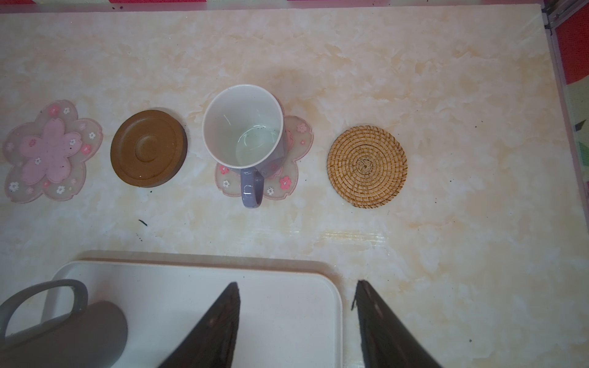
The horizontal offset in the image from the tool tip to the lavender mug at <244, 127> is 75 mm left.
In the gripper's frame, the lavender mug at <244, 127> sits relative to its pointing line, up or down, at 17 mm up.
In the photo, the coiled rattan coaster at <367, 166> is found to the right of the gripper.
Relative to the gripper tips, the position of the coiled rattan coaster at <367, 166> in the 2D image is higher.
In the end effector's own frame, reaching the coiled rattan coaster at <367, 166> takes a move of 98 mm right, 26 mm down and 203 mm forward.
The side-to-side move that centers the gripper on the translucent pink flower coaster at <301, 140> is 7 mm right.
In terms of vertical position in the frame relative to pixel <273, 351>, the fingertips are further up.
